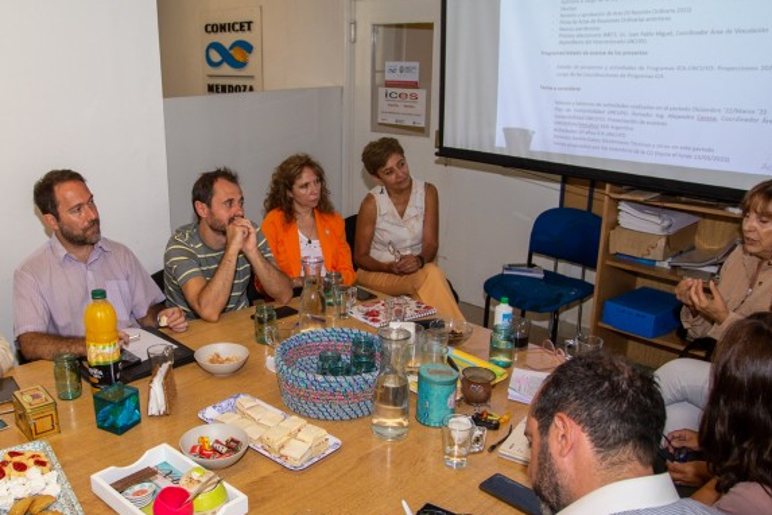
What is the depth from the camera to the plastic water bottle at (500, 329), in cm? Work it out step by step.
Opposite edges: (503, 299), (503, 367)
Physical span across the view: about 24.6 cm
Span in the image = 367 - 299 = 68 px
Focal length: about 680 px
Distance from the camera = focal length * physical span / span in the image = 680 * 24.6 / 68 = 246.0 cm
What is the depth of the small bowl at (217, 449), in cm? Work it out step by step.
Opposite edges: (178, 444), (249, 444)
Physical span across the view: about 19.8 cm
Span in the image = 249 - 178 = 71 px
Distance from the camera = focal length * physical span / span in the image = 680 * 19.8 / 71 = 189.6 cm
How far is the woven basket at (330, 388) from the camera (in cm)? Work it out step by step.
Opposite edges: (274, 371), (378, 371)
Physical span across the view: about 31.4 cm
Span in the image = 378 - 274 = 104 px
Distance from the camera = focal length * physical span / span in the image = 680 * 31.4 / 104 = 205.3 cm
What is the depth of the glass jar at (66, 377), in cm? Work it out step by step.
Opposite edges: (66, 353), (69, 400)
Physical span across the view: about 15.5 cm
Span in the image = sqrt((69 - 66)^2 + (400 - 353)^2) = 47 px
Distance from the camera = focal length * physical span / span in the image = 680 * 15.5 / 47 = 224.3 cm
